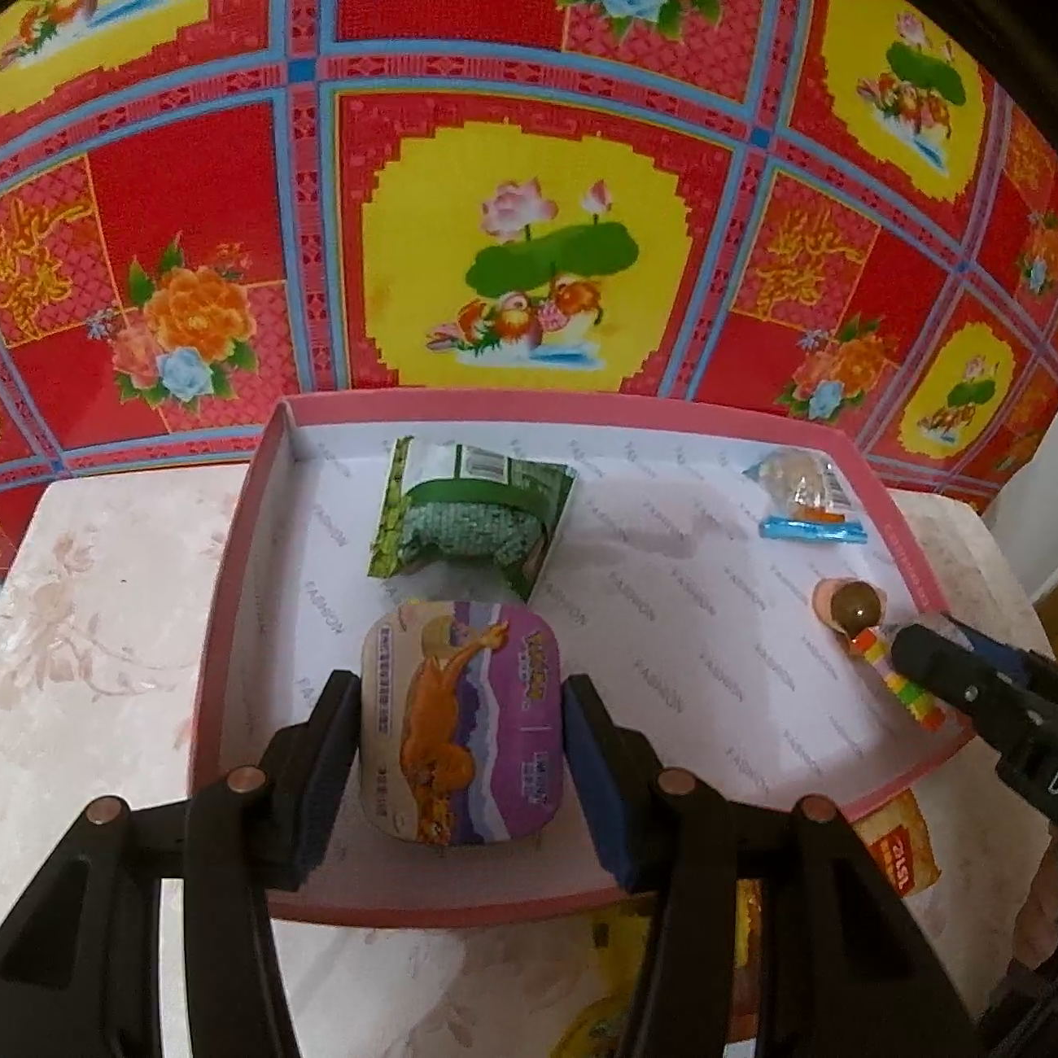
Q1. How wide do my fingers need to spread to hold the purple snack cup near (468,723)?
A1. Roughly 1.8 inches

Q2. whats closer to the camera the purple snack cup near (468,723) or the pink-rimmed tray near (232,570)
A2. The purple snack cup

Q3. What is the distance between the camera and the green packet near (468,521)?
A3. Roughly 5.9 inches

